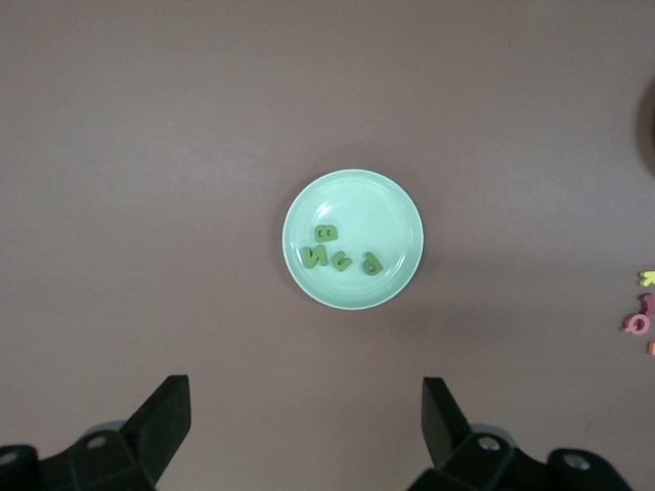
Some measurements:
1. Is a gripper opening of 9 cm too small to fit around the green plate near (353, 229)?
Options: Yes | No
Yes
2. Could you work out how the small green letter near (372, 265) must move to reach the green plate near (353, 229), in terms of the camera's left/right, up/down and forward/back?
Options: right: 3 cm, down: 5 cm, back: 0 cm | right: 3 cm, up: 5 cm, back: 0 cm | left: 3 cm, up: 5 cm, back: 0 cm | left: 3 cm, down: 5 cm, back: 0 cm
left: 3 cm, up: 5 cm, back: 0 cm
